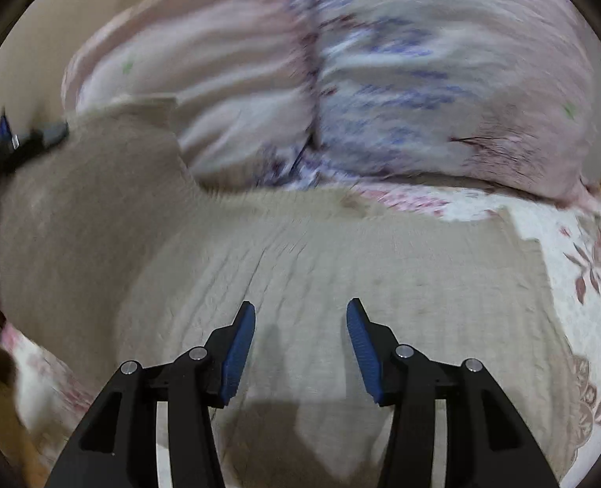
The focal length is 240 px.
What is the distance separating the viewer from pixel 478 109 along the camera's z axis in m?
0.178

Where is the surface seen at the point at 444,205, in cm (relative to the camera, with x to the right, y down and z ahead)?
(16.0, -4.3, 23.1)

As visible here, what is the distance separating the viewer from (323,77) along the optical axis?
0.680ft

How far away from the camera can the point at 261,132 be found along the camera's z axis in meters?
0.227

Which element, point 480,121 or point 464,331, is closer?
point 464,331

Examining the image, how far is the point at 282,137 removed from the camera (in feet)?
0.750

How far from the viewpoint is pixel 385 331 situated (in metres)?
0.090

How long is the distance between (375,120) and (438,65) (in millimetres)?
102

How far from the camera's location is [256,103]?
21.3 centimetres

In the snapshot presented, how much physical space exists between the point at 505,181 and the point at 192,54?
0.398m

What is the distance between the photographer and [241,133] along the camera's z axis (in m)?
0.228

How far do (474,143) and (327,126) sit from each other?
173 millimetres

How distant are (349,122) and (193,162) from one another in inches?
7.01

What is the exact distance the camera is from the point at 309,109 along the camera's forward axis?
0.730 ft

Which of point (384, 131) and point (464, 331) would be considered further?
point (384, 131)

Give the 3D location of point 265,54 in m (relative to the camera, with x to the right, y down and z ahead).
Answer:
(-0.034, -0.187, 0.182)
